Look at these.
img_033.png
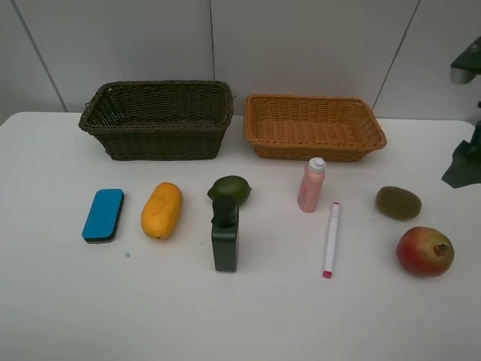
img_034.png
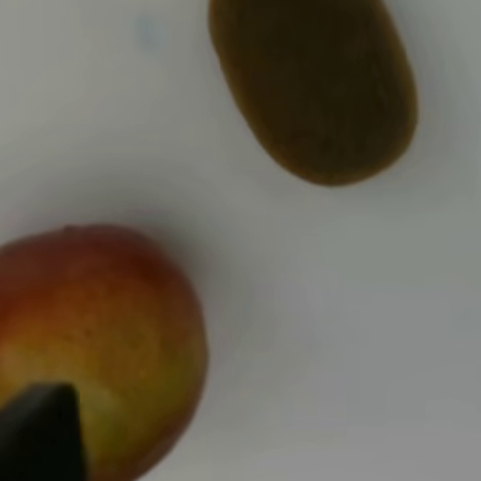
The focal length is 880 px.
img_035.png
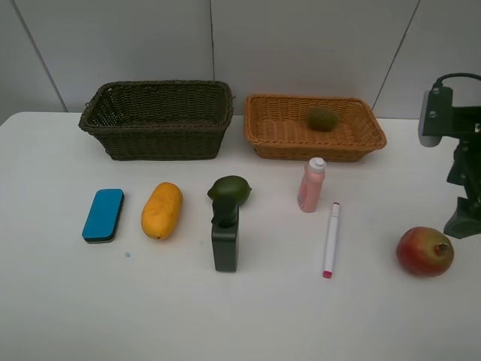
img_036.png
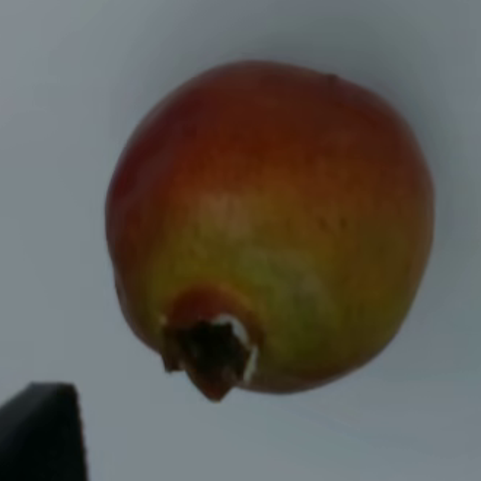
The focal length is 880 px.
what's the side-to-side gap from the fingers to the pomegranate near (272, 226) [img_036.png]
The left-right offset of the pomegranate near (272, 226) with respect to the end effector is 0.022 meters to the left.
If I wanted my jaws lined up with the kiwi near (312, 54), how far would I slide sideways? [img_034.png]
The left/right gap between the gripper fingers and the kiwi near (312, 54) measures 0.018 meters to the left.
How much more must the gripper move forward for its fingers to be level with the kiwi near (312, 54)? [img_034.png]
Along the tool axis, the kiwi near (312, 54) sits beyond the tool tip by 0.158 meters.
